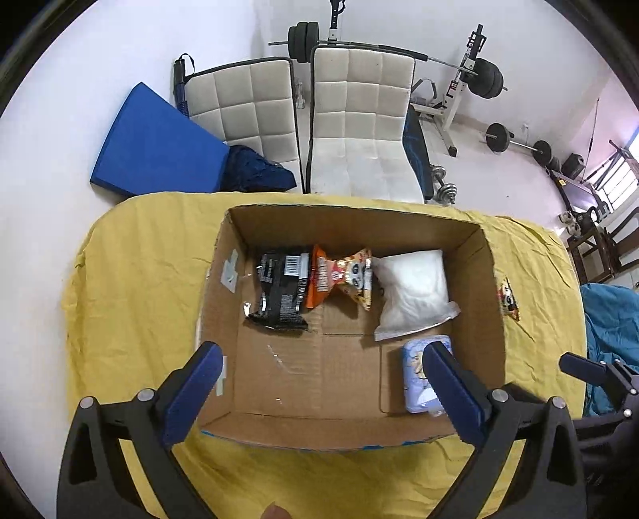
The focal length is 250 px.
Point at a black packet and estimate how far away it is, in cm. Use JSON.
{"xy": [282, 271], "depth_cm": 32.7}
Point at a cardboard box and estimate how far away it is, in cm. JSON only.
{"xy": [322, 388], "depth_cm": 29.1}
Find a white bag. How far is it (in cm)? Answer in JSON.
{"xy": [411, 280], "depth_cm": 28.6}
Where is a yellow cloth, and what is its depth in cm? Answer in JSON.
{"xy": [134, 289], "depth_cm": 32.3}
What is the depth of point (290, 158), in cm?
84.9
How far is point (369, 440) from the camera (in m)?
0.19
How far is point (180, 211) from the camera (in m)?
0.39
